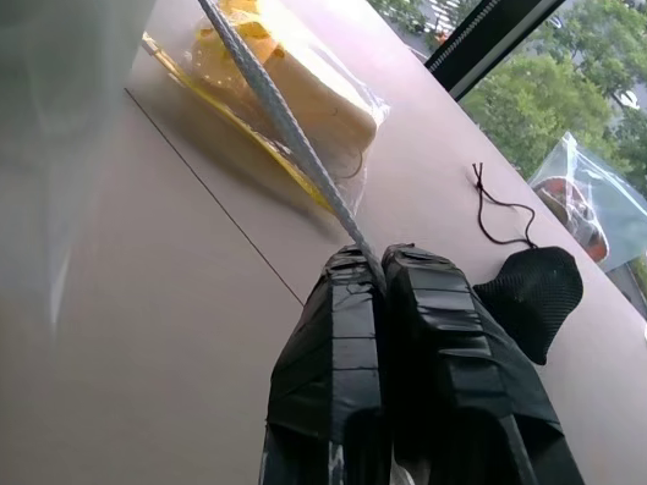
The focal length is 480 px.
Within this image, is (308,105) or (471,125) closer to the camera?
(308,105)

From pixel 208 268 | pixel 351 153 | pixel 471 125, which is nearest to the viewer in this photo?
pixel 208 268

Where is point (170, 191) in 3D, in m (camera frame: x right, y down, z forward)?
(-0.105, -0.035, 0.329)

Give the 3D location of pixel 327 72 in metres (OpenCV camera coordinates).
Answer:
(0.003, -0.147, 0.412)

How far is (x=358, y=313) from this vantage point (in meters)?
0.068

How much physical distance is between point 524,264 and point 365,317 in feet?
1.516

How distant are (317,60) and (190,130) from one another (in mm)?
128

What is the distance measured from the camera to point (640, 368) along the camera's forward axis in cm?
56.9

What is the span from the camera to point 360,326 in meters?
0.065

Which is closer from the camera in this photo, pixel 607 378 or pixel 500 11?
pixel 607 378

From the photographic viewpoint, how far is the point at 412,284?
74mm

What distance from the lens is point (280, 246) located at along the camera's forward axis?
0.358 m

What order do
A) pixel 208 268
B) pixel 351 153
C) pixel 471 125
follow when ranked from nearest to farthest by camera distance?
pixel 208 268 → pixel 351 153 → pixel 471 125

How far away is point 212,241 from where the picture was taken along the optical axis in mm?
328

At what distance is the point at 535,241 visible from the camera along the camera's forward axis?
0.574m

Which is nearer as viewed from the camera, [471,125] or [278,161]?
[278,161]

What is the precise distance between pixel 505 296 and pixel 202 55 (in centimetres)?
34.8

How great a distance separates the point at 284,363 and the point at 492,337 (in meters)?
0.028

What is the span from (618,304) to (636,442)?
0.194m

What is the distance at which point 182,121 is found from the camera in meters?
0.363

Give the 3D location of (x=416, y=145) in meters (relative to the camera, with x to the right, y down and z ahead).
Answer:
(0.104, -0.109, 0.542)

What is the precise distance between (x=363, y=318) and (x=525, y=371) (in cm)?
2.2

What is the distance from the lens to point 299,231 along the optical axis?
0.373 m
